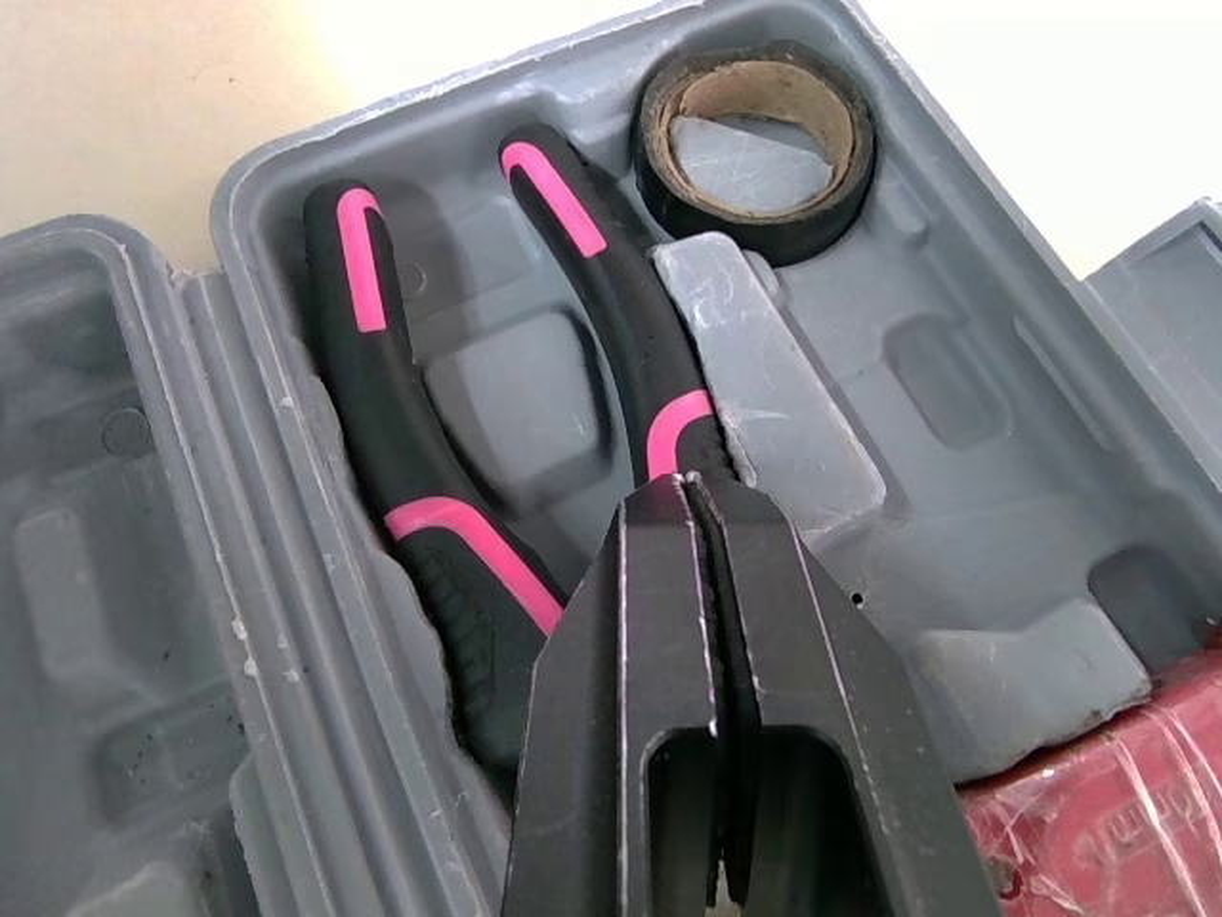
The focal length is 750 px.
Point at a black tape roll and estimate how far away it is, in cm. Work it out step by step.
Pixel: (778, 81)
Edge pixels: (640, 112), (869, 178)
Size in the image = √((869 − 640)² + (178 − 112)²) = 238 px
Real size ≈ 4.3 cm
Distance from the camera = focal length × real size ÷ size in the image = 750 × 4.3 ÷ 238 = 13.6 cm
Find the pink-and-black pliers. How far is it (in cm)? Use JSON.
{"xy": [489, 597], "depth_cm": 10.0}
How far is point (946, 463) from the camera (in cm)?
12.6
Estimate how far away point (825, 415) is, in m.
0.115
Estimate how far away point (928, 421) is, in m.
0.129
